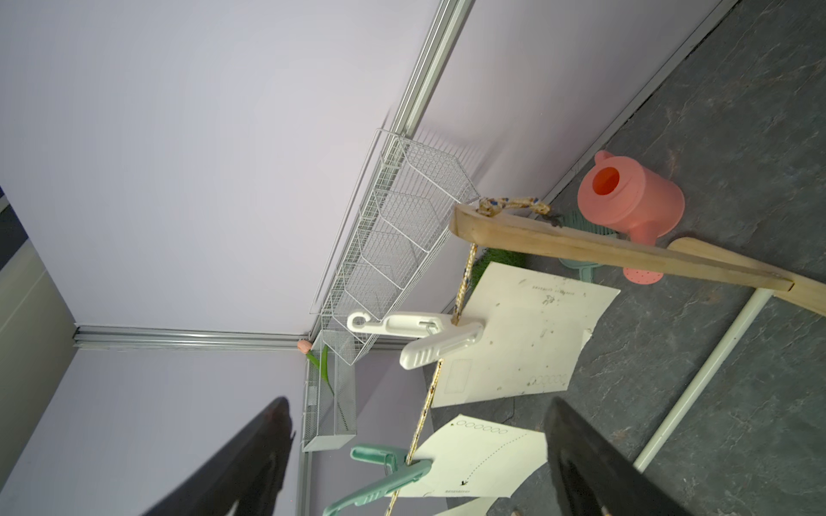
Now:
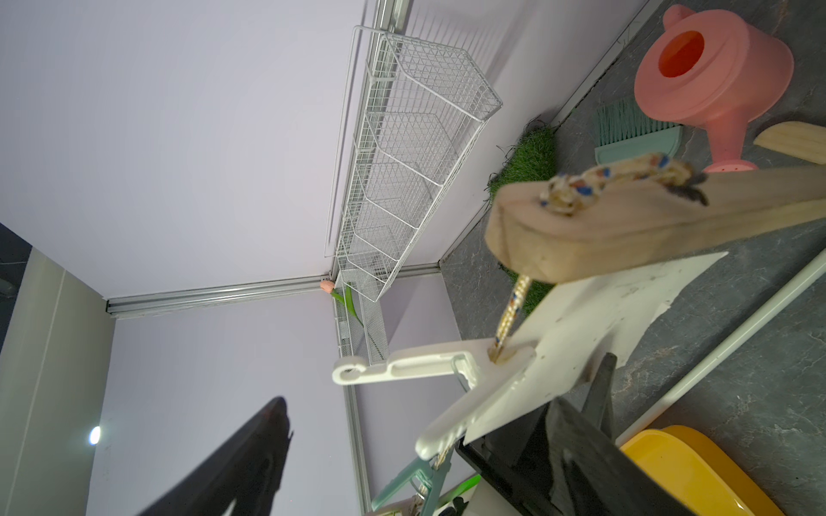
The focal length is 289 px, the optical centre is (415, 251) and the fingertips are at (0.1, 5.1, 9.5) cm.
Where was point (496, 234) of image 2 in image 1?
[452, 221]
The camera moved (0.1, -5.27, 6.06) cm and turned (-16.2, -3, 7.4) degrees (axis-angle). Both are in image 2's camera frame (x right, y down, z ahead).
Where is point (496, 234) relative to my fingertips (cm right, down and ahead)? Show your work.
Match in image 1: (452, 221)
Lens distortion: small
With the camera's turn undone = (452, 221) rotated by (16.2, 3, -7.4) degrees = (461, 127)
Shift in y = 127 - 234 = -107 px
Pixels from centre = 127 - 251 = -124 px
Depth = (focal length · move down - pixels from centre · move ahead) / shift = (289 · (-5.27) - (-124) · 6.06) / (-107) = (-1523.03 - (-751.44)) / (-107) = -771.59 / (-107) = 7.2 cm
Right of the camera = (x - centre x) · depth / focal length = (496 - 415) · 7.2 / 289 = 2.0 cm
Down from the camera = (y - centre y) · depth / focal length = (234 - 251) · 7.2 / 289 = -0.4 cm
From the fingertips = (right, down, depth) - fingertips = (2.0, -0.4, 7.2) - (0.1, 5.1, 9.5) = (1.9, -5.5, -2.3) cm
Between the fingers? no
